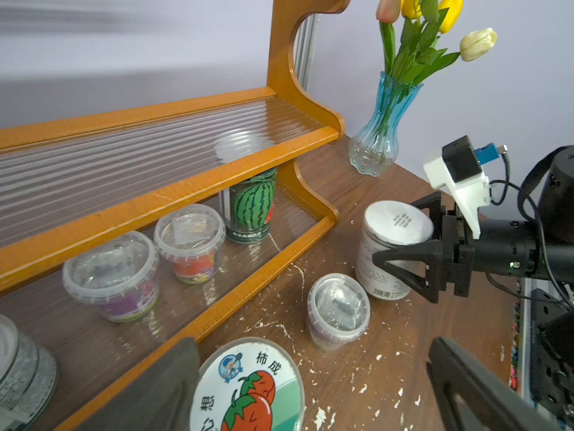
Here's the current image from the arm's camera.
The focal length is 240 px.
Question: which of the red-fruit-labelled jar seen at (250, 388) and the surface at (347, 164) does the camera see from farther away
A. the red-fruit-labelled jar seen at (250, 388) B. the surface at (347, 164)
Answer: B

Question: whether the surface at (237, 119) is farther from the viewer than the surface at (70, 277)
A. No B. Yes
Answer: B

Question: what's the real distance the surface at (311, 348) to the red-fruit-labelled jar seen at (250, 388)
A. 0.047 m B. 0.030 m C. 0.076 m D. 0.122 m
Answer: D

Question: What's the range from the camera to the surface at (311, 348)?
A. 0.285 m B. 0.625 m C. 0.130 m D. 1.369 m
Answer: A

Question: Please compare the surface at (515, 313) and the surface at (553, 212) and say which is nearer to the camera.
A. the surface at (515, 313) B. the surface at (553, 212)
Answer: B

